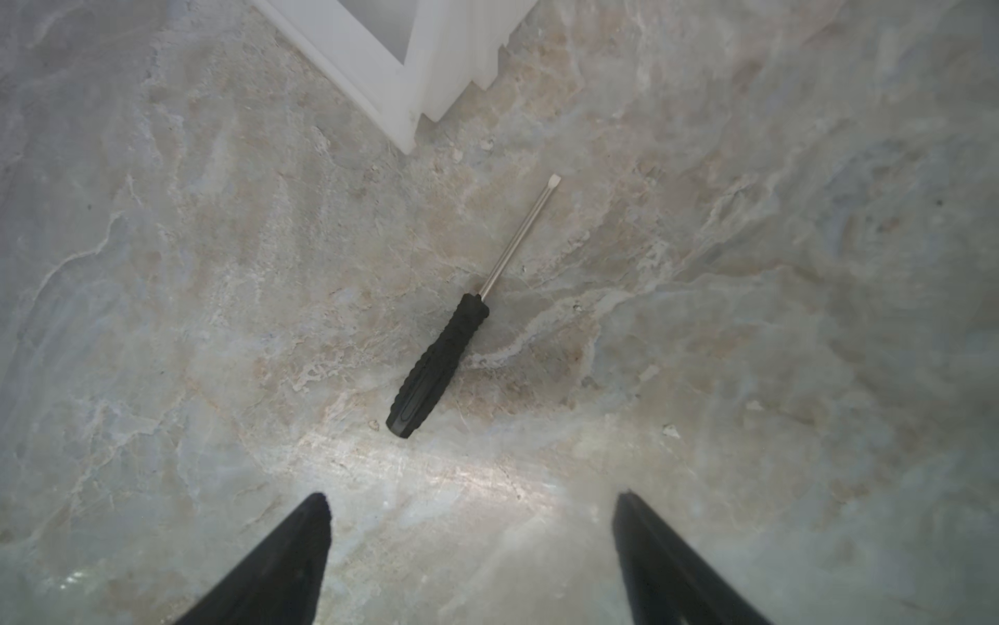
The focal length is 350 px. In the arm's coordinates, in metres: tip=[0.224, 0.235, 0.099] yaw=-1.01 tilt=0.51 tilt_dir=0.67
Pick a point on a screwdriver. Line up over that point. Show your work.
Screwdriver: pixel (443, 357)
Spot straight below the gripper: (498, 425)
Gap right in the picture ≈ -0.027 m
Gap up in the picture ≈ 0.034 m
Picture right, in the arm's axes = (cos(yaw), sin(yaw)) = (cos(-1.01), sin(-1.01)) = (0.532, -0.847)
Picture up, in the arm's axes = (-sin(yaw), cos(yaw)) = (0.847, 0.532)
Move = gap right * picture right + gap up * picture up = -0.027 * (0.532, -0.847) + 0.034 * (0.847, 0.532) = (0.014, 0.041) m
New position = tip + move = (0.224, 0.235) + (0.014, 0.041) = (0.238, 0.276) m
Distance to move = sqrt(0.014^2 + 0.041^2) = 0.043 m
Lined up before the move (within 0.02 m)? 0.043 >= 0.02, so no
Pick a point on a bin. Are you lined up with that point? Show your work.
Bin: pixel (378, 71)
Spot straight below the gripper: (498, 425)
Gap right in the picture ≈ -0.049 m
Gap up in the picture ≈ 0.144 m
Picture right, in the arm's axes = (cos(yaw), sin(yaw)) = (cos(-1.01), sin(-1.01)) = (0.532, -0.847)
Picture up, in the arm's axes = (-sin(yaw), cos(yaw)) = (0.847, 0.532)
Move = gap right * picture right + gap up * picture up = -0.049 * (0.532, -0.847) + 0.144 * (0.847, 0.532) = (0.096, 0.118) m
New position = tip + move = (0.224, 0.235) + (0.096, 0.118) = (0.320, 0.353) m
Distance to move = sqrt(0.096^2 + 0.118^2) = 0.152 m
Lined up (within 0.02 m)? 0.152 >= 0.02, so no
